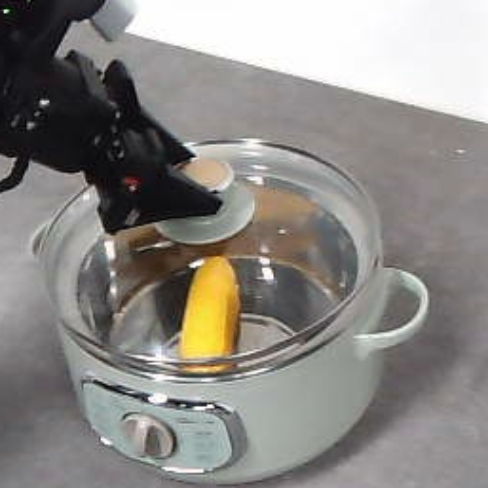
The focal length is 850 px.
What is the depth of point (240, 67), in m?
1.016
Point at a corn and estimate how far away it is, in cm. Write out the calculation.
Location: (211, 310)
Edge pixels: (186, 304), (240, 313)
Apparent size = √((240 − 186)² + (313 − 304)²) = 55 px
Actual size ≈ 4.2 cm
Distance = focal length × actual size ÷ apparent size = 850 × 4.2 ÷ 55 = 64.9 cm
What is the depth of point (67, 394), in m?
0.714
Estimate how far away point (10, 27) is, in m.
0.439
